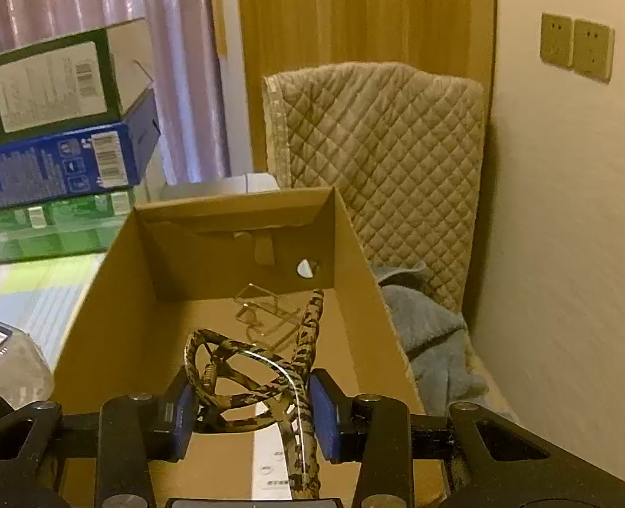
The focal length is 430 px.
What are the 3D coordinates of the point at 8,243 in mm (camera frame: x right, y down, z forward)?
(-453, -21, 550)

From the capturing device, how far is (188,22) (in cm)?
133.3

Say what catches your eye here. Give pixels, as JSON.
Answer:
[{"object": "camouflage slingshot", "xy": [248, 384]}]

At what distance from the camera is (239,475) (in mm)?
298

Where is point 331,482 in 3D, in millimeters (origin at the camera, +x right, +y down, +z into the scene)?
(19, 173, 306)

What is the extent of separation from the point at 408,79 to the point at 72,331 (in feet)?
2.22

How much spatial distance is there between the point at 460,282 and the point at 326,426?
874 millimetres

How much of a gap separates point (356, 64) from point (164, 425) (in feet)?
2.40

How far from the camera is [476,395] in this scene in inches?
29.18

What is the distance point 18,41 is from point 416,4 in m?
1.30

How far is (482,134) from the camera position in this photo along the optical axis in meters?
0.79

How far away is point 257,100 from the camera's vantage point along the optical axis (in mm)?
733

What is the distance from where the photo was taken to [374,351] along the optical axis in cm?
31.9

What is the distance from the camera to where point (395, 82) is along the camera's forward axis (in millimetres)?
725

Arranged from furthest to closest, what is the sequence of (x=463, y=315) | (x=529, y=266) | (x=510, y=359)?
(x=463, y=315) > (x=510, y=359) > (x=529, y=266)

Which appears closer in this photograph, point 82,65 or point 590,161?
point 82,65

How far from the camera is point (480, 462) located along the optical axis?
6.6 centimetres

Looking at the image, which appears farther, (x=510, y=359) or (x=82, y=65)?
(x=510, y=359)
